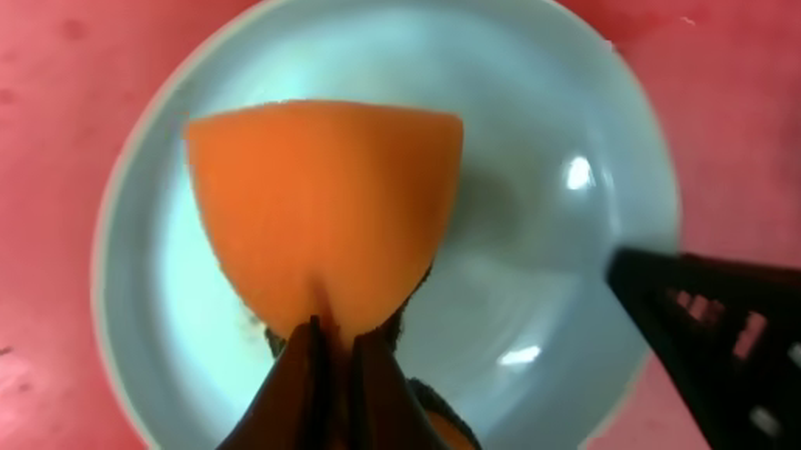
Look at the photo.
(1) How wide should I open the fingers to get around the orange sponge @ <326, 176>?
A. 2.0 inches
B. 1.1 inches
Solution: A
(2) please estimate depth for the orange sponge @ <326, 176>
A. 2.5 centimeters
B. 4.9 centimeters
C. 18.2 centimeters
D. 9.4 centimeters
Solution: D
